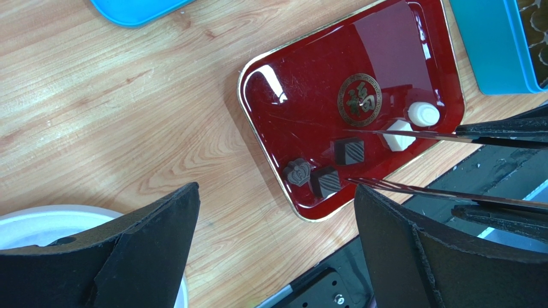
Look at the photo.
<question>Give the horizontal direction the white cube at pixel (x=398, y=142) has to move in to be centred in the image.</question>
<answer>left</answer>
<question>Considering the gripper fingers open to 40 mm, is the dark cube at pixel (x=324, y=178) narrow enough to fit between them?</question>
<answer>yes</answer>
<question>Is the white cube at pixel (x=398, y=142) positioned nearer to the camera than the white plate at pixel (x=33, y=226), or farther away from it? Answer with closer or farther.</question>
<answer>farther</answer>
